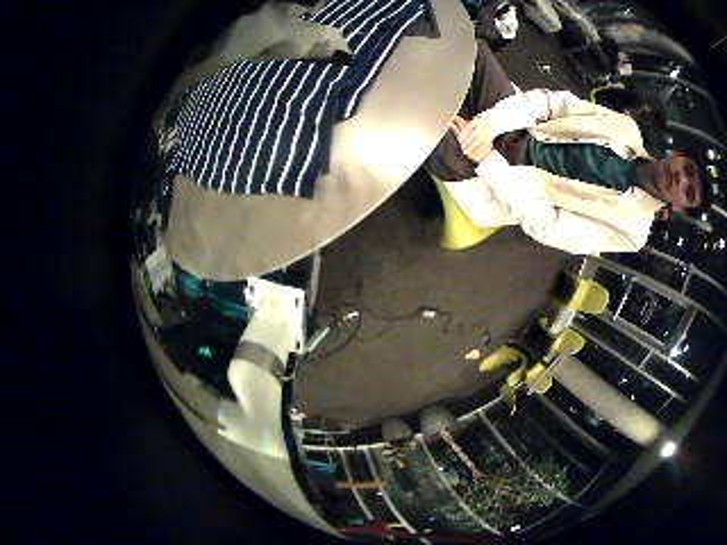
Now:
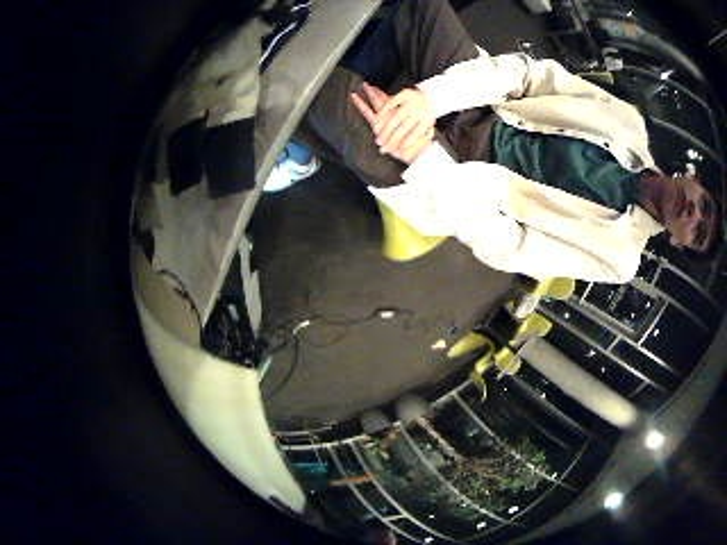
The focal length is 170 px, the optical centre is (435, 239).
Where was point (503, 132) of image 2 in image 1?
[535, 146]
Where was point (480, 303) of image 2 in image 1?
[516, 314]
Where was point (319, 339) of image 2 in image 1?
[361, 333]
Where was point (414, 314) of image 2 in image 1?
[454, 318]
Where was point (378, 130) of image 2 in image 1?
[461, 141]
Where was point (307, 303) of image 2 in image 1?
[358, 293]
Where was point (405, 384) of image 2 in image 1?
[434, 394]
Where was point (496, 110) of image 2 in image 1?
[530, 131]
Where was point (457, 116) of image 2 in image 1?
[504, 136]
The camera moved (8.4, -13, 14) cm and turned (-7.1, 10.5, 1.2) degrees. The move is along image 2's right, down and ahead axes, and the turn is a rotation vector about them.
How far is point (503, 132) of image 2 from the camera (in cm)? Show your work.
In image 1: (535, 146)
Lens distortion: too large to triangulate
Estimated depth ≈ 35.4 cm
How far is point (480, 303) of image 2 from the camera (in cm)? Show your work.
In image 1: (516, 314)
Lens distortion: too large to triangulate
Estimated depth ≈ 202.6 cm
